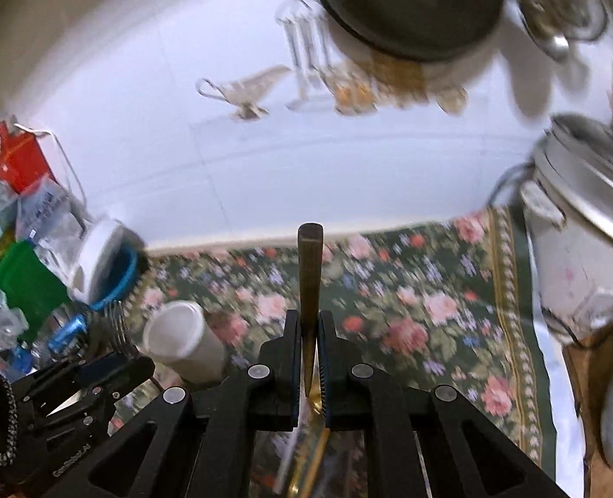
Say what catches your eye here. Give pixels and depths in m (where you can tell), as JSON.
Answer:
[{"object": "white cup", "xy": [181, 340]}, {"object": "fork tines", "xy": [115, 318]}, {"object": "cloth", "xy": [420, 305], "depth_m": 0.371}, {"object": "rice cooker", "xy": [590, 235]}, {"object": "wooden chopstick", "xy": [311, 279]}]

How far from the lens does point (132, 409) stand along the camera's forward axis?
0.986 feet

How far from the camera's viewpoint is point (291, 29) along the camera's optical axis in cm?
25.2

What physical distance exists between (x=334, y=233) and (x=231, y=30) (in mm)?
362

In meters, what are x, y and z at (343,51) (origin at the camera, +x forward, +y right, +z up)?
(0.268, 0.047, 0.249)

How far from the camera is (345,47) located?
0.264m

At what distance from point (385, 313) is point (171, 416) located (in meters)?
0.355

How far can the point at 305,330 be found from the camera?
0.362ft

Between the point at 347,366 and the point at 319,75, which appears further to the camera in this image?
the point at 319,75

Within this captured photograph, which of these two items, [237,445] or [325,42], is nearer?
[237,445]

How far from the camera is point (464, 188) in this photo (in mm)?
384

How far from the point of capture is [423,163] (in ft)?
1.199

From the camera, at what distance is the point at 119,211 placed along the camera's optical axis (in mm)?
478

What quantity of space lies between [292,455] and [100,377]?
0.779 feet

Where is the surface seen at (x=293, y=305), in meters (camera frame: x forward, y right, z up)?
(0.411, -0.020, -0.087)

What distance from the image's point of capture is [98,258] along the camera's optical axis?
0.375 metres

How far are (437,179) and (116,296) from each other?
619 mm
